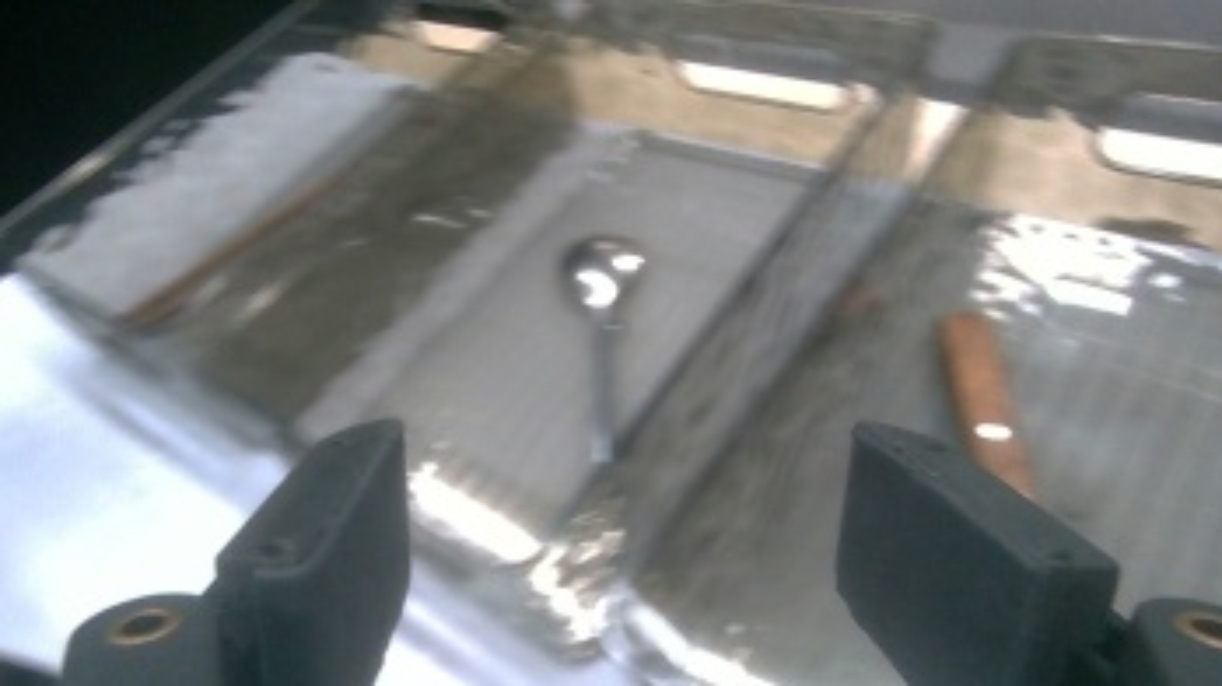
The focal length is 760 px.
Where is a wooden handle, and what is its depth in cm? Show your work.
Location: (968, 330)
Opposite edges: (956, 414), (1010, 399)
Size in pixels = √((1010 - 956)² + (414 - 399)²) = 56 px
Physical size ≈ 1.8 cm
Depth = focal length · physical size / size in pixels = 760 · 1.8 / 56 = 24.4 cm
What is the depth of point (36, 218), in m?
0.35
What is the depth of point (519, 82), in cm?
34.3
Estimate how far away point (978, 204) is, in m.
0.31
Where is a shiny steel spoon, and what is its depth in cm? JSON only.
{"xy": [603, 260], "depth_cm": 34.8}
